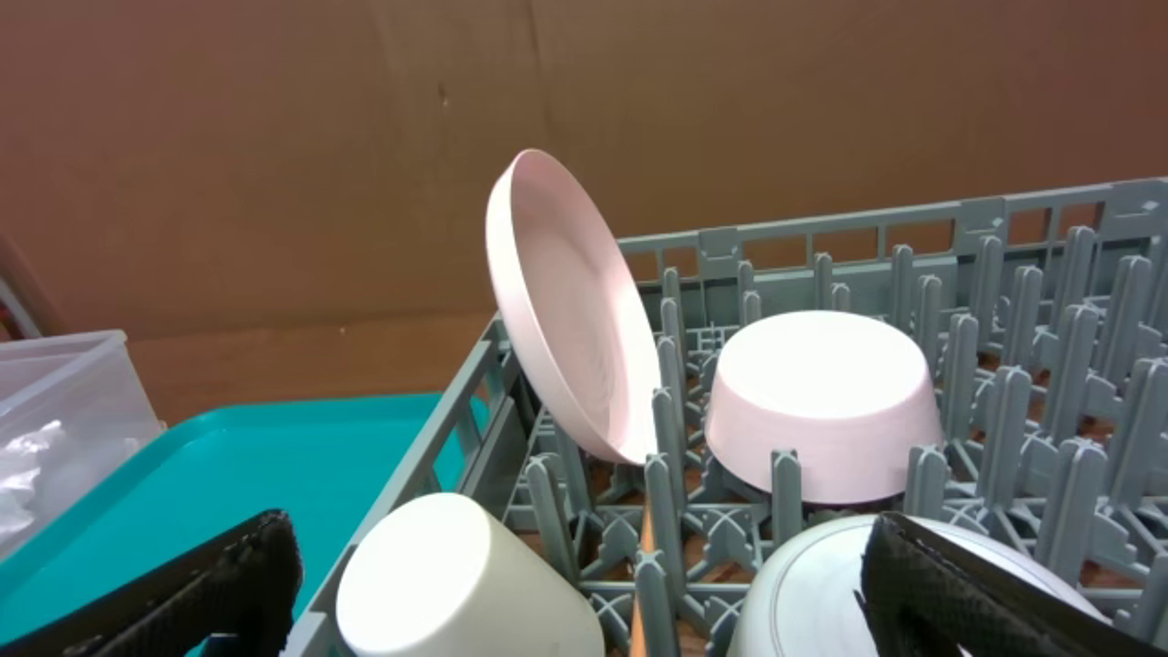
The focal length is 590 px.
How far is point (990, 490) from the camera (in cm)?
28.3
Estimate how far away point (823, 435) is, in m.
0.26
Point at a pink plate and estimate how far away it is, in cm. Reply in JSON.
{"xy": [561, 280], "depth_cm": 35.1}
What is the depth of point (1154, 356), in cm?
33.7
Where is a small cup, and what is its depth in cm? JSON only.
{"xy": [448, 592], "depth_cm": 17.5}
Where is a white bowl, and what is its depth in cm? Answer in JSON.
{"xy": [822, 393], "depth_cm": 26.3}
